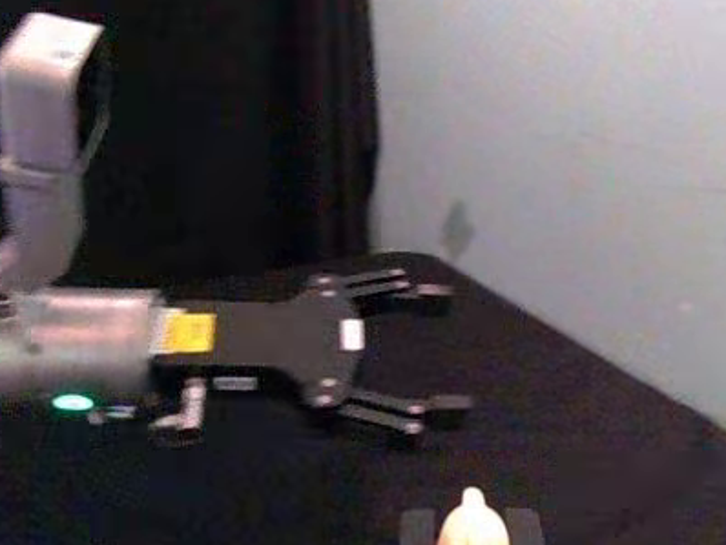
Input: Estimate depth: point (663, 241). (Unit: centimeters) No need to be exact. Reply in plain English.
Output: From the viewpoint of this photo, point (663, 241) is 53 centimeters away.
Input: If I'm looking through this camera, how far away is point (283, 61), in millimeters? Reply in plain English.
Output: The distance between the lens and point (283, 61) is 941 millimeters.
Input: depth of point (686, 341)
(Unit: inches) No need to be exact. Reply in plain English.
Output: Along the camera's viewing axis, point (686, 341) is 21 inches out.
